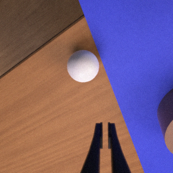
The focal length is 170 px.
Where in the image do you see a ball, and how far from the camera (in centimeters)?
[83, 66], 19.7 centimeters

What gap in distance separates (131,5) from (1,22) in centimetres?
99.5

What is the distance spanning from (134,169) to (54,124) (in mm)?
190

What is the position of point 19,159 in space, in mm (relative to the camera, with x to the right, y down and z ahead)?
(-142, 154, 377)

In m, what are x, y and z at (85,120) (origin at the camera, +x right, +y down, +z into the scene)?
(-0.002, 0.058, 0.293)

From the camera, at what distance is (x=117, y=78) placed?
0.790 ft

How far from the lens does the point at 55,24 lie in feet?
3.143

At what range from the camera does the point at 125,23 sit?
20.1 centimetres

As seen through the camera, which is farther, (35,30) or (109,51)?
(35,30)

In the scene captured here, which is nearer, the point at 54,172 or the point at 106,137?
the point at 106,137

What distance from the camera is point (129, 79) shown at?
0.786 ft

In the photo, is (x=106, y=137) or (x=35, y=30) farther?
(x=35, y=30)

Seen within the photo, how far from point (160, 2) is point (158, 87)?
0.110 m

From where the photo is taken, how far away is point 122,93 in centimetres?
25.3

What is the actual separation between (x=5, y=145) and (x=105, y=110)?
8.75 inches

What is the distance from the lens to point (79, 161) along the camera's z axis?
14.01 inches

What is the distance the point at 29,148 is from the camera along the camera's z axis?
35.2cm

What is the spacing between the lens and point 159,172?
0.343 m
